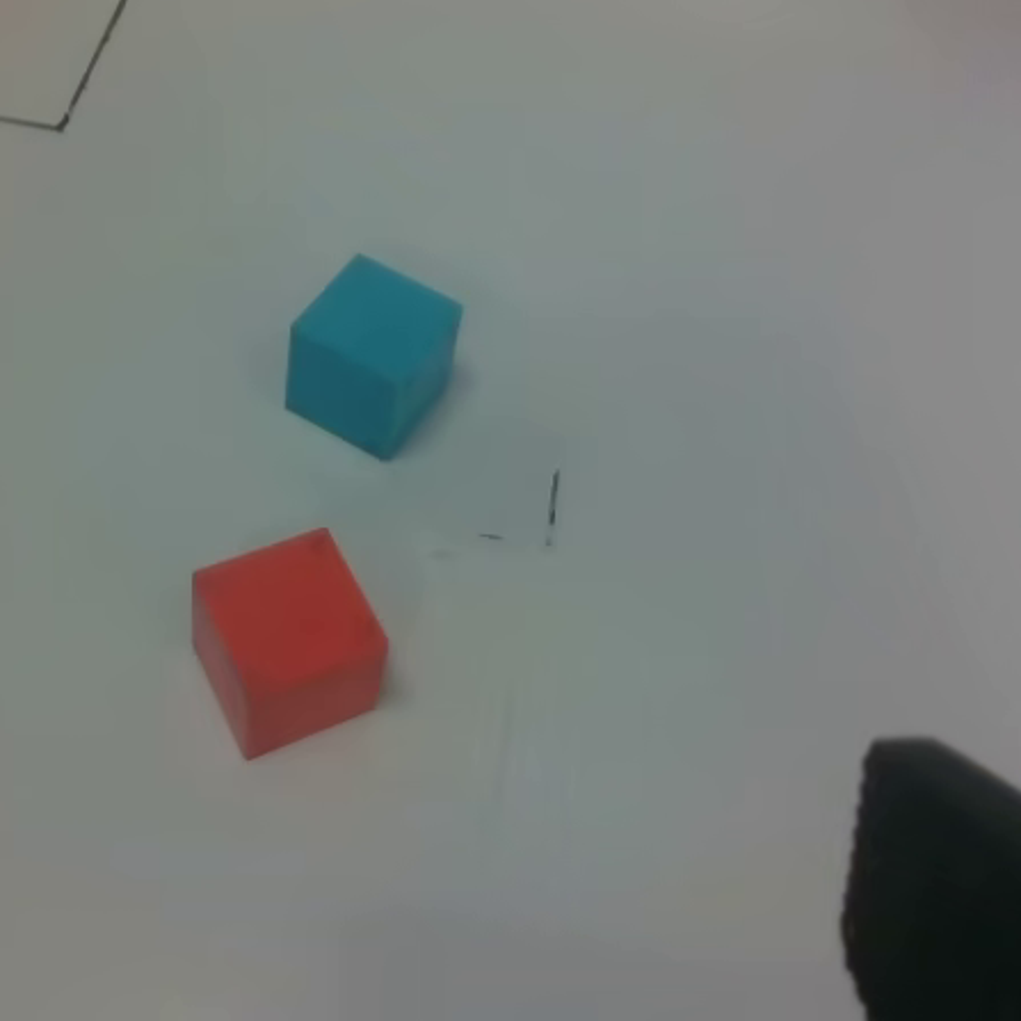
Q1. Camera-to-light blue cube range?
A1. It's about 16 in away.

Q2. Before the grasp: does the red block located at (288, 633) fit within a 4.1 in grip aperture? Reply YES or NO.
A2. YES

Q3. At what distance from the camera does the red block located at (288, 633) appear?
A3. Around 14 in.

